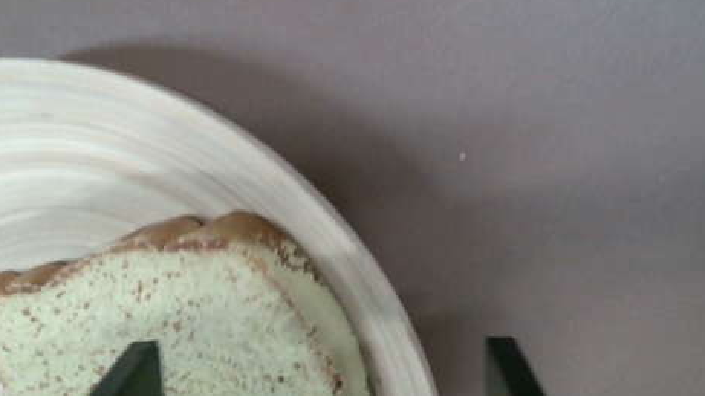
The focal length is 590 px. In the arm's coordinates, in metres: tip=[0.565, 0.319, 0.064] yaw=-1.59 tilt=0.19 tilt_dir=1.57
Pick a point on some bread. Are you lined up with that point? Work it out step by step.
Bread: pixel (176, 366)
Spot straight below the gripper: (344, 315)
Gap right in the picture ≈ -0.054 m
Gap up in the picture ≈ -0.018 m
Picture right, in the arm's axes = (cos(yaw), sin(yaw)) = (cos(-1.59), sin(-1.59)) = (-0.019, -1.000)
Picture up, in the arm's axes = (-sin(yaw), cos(yaw)) = (1.000, -0.019)
Move = gap right × picture right + gap up × picture up = -0.054 × (-0.019, -1.000) + (-0.018) × (1.000, -0.019) = (-0.017, 0.054) m
New position = tip + move = (0.565, 0.319) + (-0.017, 0.054) = (0.548, 0.373) m
Length of the move = √((-0.017)² + 0.054²) = 0.057 m
Lined up (within 0.02 m)? 0.057 ≥ 0.02, so no
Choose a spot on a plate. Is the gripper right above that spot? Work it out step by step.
Plate: pixel (8, 182)
Spot straight below the gripper: (344, 315)
Gap right in the picture ≈ -0.125 m
Gap up in the picture ≈ 0.039 m
Picture right, in the arm's axes = (cos(yaw), sin(yaw)) = (cos(-1.59), sin(-1.59)) = (-0.019, -1.000)
Picture up, in the arm's axes = (-sin(yaw), cos(yaw)) = (1.000, -0.019)
Move = gap right × picture right + gap up × picture up = -0.125 × (-0.019, -1.000) + 0.039 × (1.000, -0.019) = (0.041, 0.124) m
New position = tip + move = (0.565, 0.319) + (0.041, 0.124) = (0.606, 0.443) m
Length of the move = √(0.041² + 0.124²) = 0.131 m
Lined up (within 0.02 m)? 0.131 ≥ 0.02, so no
